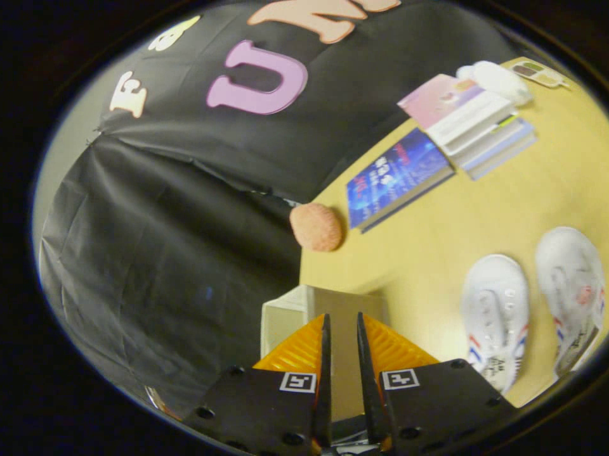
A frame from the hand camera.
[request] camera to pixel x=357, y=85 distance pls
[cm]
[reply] 45.2
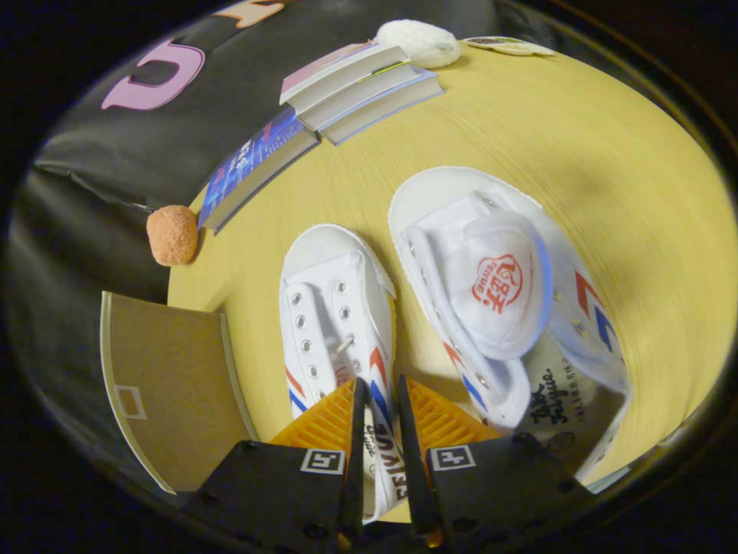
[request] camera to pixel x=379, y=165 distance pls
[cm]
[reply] 22.6
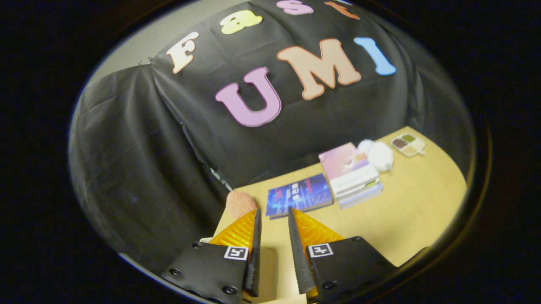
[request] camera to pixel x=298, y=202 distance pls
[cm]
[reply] 48.0
